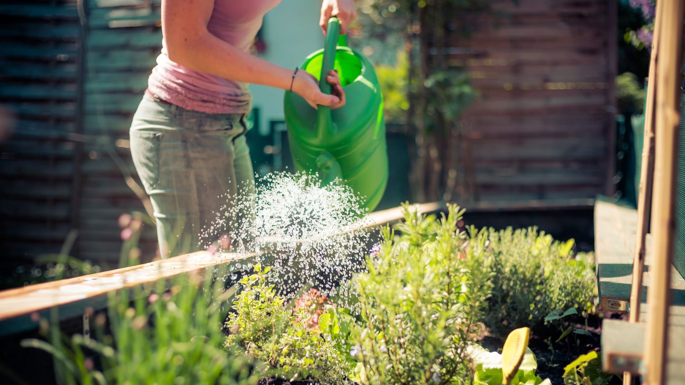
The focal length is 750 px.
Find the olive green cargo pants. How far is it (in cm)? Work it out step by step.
Pixel: (188, 168)
Opposite edges: (185, 109), (192, 251)
Apparent size = √((192 − 185)² + (251 − 109)²) = 142 px
True size ≈ 32.2 cm
Depth = focal length × true size / apparent size = 750 × 32.2 / 142 = 170.1 cm
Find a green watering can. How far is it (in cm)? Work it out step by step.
Pixel: (343, 125)
Opposite edges: (328, 21), (364, 208)
Apparent size = √((364 − 328)² + (208 − 21)²) = 190 px
True size ≈ 46.5 cm
Depth = focal length × true size / apparent size = 750 × 46.5 / 190 = 183.6 cm
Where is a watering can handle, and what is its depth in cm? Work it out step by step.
Pixel: (323, 84)
Opposite edges: (320, 142), (333, 17)
Apparent size = √((333 − 320)² + (142 − 17)²) = 126 px
True size ≈ 29.3 cm
Depth = focal length × true size / apparent size = 750 × 29.3 / 126 = 174.4 cm
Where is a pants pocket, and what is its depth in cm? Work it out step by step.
Pixel: (146, 157)
Opposite edges: (143, 131), (149, 192)
Apparent size = √((149 − 143)² + (192 − 131)²) = 61 px
True size ≈ 13.9 cm
Depth = focal length × true size / apparent size = 750 × 13.9 / 61 = 170.9 cm
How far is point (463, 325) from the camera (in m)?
1.37
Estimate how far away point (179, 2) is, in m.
1.51
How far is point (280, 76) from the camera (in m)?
1.64
